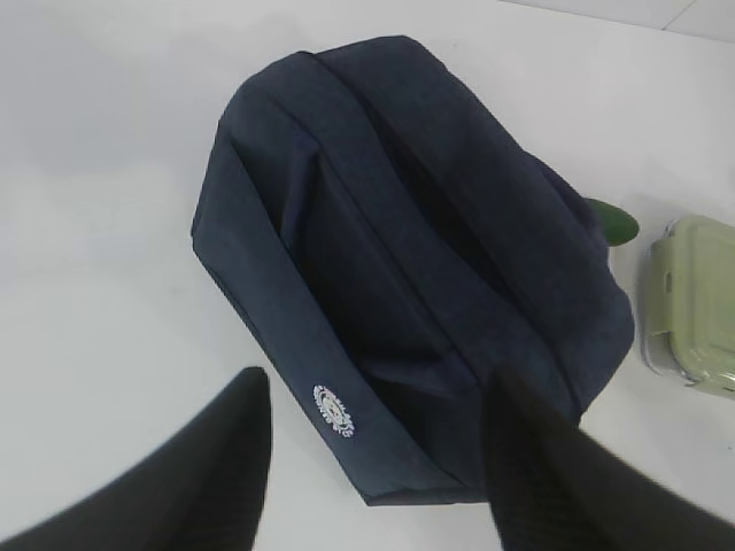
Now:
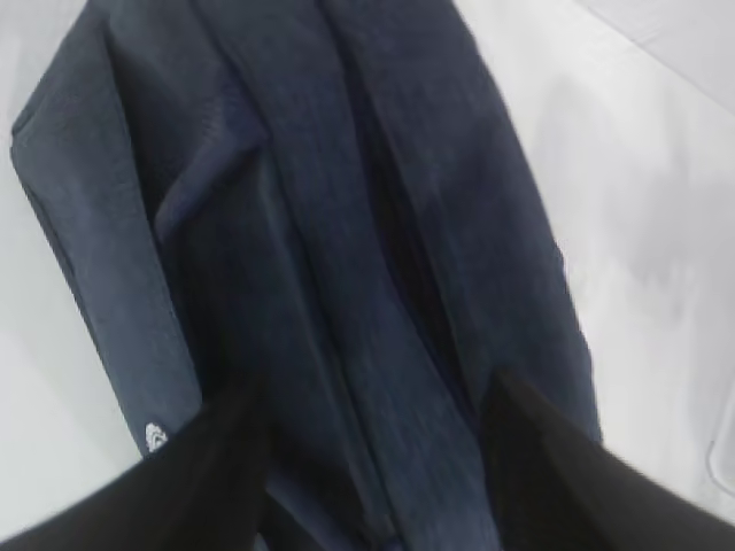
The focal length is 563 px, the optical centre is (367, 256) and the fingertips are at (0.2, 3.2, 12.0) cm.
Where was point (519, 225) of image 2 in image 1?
[507, 165]
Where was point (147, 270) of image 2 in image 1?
[285, 269]
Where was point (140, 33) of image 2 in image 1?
[250, 130]
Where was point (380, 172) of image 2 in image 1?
[405, 161]
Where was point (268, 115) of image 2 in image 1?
[316, 134]
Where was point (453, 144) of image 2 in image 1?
[448, 130]
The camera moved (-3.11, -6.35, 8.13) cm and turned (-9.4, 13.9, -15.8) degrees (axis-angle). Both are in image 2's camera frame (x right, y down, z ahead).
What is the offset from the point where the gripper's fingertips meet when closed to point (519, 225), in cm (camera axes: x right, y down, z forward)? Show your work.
Same point in image 1: (507, 165)
Lens distortion: small
Corrected for the turn = (507, 165) rotated by (9.4, -13.9, 15.8) degrees = (403, 96)
Parallax in y = 96 − 225 = -129 px
Pixels from centre = 96 − 256 = -160 px
Depth = (focal length × move down − pixels from centre × move ahead) ÷ parallax = (563 × (-6.35) − (-160) × 8.13) ÷ (-129) = (-3575.05 − (-1300.8)) ÷ (-129) = -2274.25 ÷ (-129) = 17.6 cm
Right of the camera = (x − centre x) × depth ÷ focal length = (519 − 367) × 17.6 ÷ 563 = 4.8 cm
Down from the camera = (y − centre y) × depth ÷ focal length = (225 − 256) × 17.6 ÷ 563 = -1.0 cm
Offset = (right, down, depth) − fingertips = (4.8, -1.0, 17.6) − (0.2, 3.2, 12.0) = (4.6, -4.2, 5.6) cm
Would the fingertips close on that exact spot? no
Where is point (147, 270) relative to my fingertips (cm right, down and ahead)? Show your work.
Same point in image 1: (285, 269)
Lens distortion: small
Corrected for the turn = (285, 269) rotated by (9.4, -13.9, 15.8) degrees = (150, 130)
Parallax in y = 130 − 270 = -140 px
Pixels from centre = 130 − 256 = -126 px
Depth = (focal length × move down − pixels from centre × move ahead) ÷ parallax = (563 × (-6.35) − (-126) × 8.13) ÷ (-140) = (-3575.05 − (-1024.38)) ÷ (-140) = -2550.67 ÷ (-140) = 18.2 cm
Right of the camera = (x − centre x) × depth ÷ focal length = (147 − 367) × 18.2 ÷ 563 = -7.1 cm
Down from the camera = (y − centre y) × depth ÷ focal length = (270 − 256) × 18.2 ÷ 563 = 0.5 cm
Offset = (right, down, depth) − fingertips = (-7.1, 0.5, 18.2) − (0.2, 3.2, 12.0) = (-7.3, -2.7, 6.2) cm
Would the fingertips close on that exact spot? no
